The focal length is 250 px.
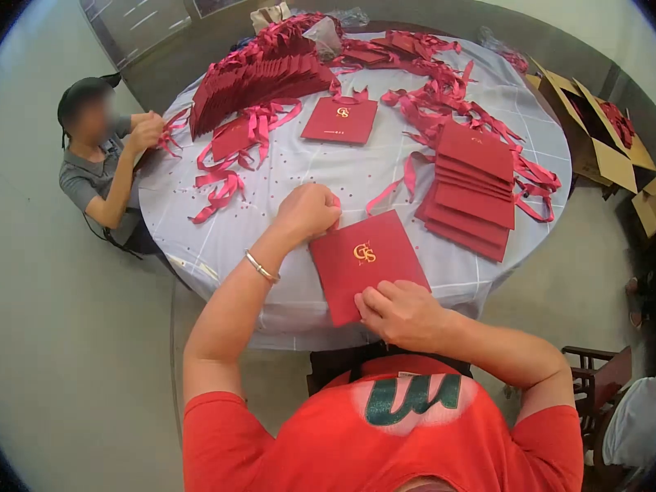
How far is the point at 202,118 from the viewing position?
1.828ft

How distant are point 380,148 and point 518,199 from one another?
0.945ft

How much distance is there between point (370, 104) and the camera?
1.642 feet

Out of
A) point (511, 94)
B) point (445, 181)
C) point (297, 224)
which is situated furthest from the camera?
point (511, 94)

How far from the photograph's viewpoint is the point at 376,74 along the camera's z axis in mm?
595

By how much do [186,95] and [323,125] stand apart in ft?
2.336

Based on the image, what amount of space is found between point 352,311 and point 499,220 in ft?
0.853

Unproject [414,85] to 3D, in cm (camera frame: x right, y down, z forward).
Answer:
(22.4, -42.2, 53.4)

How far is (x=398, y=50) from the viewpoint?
1.923ft

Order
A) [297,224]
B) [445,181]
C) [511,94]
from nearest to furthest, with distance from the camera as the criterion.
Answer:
[297,224] → [445,181] → [511,94]

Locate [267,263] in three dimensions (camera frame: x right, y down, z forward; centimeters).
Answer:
(-7.2, 2.1, 29.6)

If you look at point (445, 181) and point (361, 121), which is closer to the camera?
point (445, 181)

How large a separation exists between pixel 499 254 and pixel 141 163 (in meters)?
0.827

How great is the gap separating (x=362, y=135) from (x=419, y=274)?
307 millimetres

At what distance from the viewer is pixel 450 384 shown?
24.2 cm

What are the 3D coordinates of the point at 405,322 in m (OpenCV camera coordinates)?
(0.085, 0.083, 0.258)

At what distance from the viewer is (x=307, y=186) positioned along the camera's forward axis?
339mm

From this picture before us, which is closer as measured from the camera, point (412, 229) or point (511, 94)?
point (412, 229)

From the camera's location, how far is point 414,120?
473 millimetres

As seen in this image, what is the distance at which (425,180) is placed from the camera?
0.409 m

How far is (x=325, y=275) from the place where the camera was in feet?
1.181

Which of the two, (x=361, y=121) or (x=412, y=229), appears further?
(x=361, y=121)

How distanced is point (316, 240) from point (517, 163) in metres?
0.438
